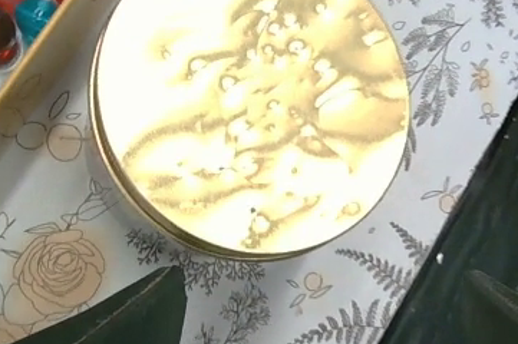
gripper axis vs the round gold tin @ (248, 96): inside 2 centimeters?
nope
